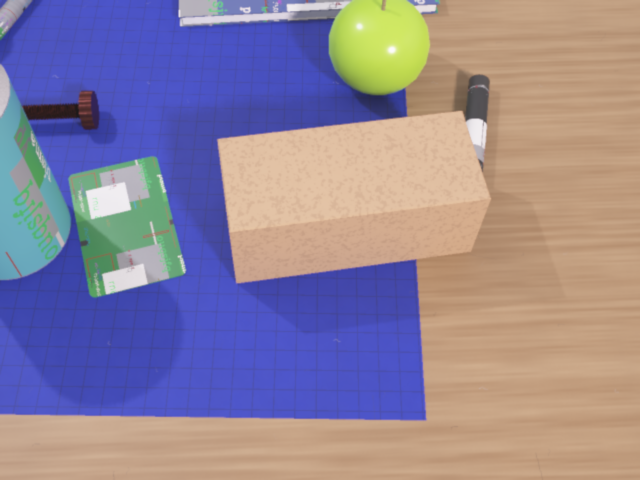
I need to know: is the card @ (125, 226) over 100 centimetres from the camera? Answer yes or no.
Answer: no
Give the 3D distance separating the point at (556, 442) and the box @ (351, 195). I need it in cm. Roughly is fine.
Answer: 16 centimetres
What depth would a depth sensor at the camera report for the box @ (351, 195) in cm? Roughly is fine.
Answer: 41 centimetres
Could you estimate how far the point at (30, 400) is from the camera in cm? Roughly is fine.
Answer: 41 centimetres
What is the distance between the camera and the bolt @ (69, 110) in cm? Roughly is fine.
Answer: 49 centimetres
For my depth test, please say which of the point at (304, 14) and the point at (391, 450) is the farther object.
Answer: the point at (304, 14)
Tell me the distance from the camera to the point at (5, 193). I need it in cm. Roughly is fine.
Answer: 38 centimetres
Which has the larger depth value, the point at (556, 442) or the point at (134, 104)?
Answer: the point at (134, 104)
